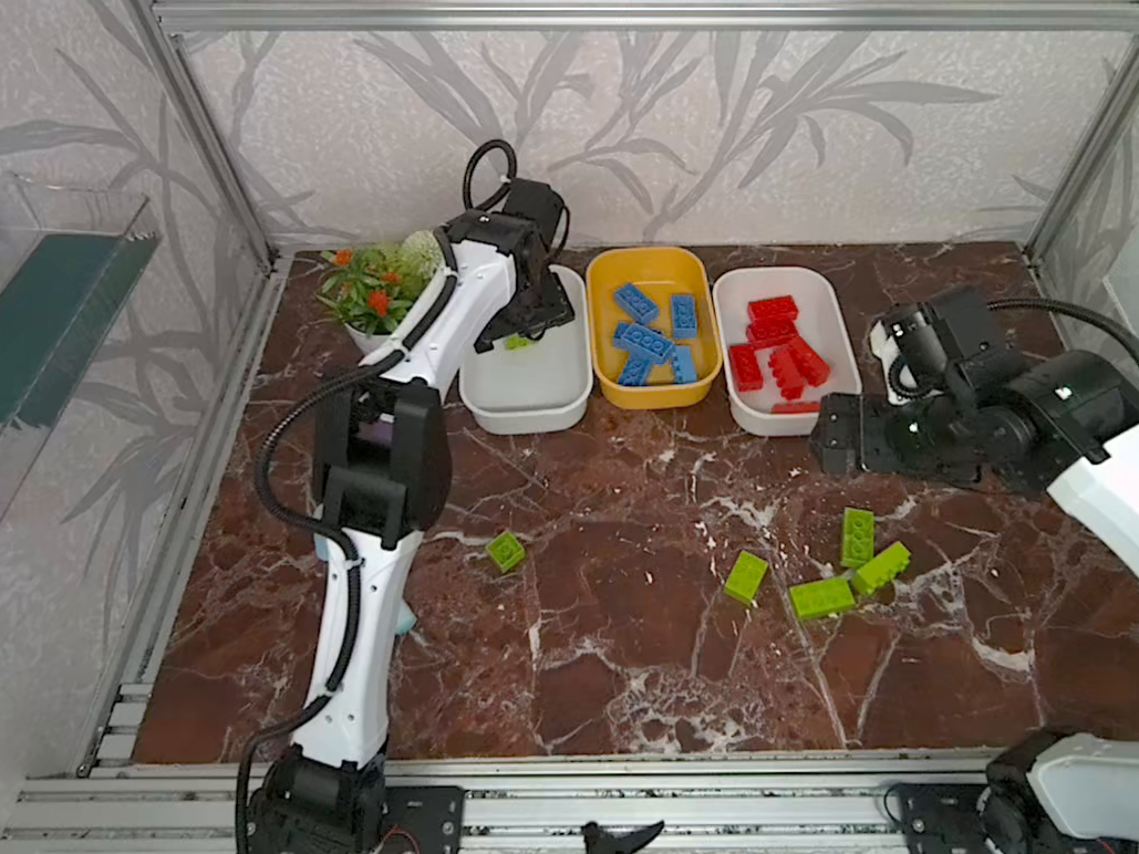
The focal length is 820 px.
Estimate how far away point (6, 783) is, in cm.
76.1
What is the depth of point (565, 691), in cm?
83.5
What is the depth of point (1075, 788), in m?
0.60
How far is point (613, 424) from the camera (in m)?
1.04
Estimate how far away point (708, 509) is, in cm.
96.4
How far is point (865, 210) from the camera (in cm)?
123.0
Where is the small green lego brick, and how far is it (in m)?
(748, 573), 0.901 m
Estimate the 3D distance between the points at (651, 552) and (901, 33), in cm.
70.4
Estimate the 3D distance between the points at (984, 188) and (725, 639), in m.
0.76
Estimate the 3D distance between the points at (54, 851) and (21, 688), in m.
0.15
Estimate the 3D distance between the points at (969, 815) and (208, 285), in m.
1.10
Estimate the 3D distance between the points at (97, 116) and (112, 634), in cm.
57.6
